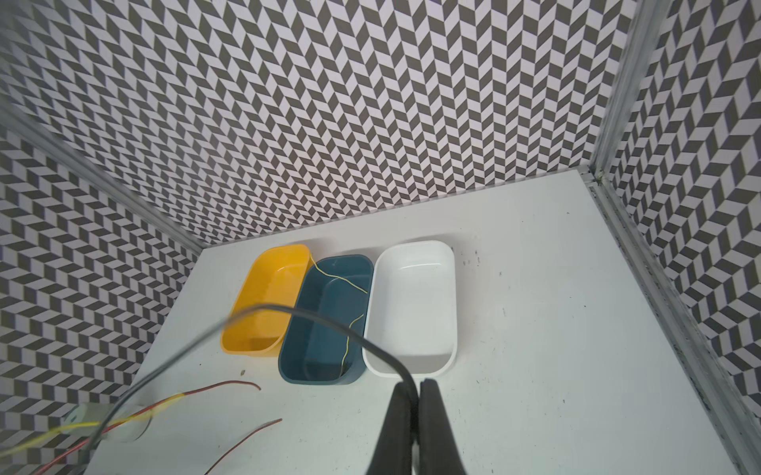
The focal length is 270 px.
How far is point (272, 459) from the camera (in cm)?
47.3
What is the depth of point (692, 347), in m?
0.393
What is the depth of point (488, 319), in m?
0.496
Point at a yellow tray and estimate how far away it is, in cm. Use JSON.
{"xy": [252, 337], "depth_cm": 63.6}
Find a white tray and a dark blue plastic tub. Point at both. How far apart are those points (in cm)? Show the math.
White tray: pixel (410, 323), depth ≈ 53.6 cm
Dark blue plastic tub: pixel (313, 352), depth ≈ 56.9 cm
Gap in the image plane ≈ 21.8 cm
Depth gap = 56.9 - 53.6 = 3.3 cm
Straight-line distance = √(gap in the image plane² + depth gap²) = √(21.8² + 3.3²) = 22.0 cm
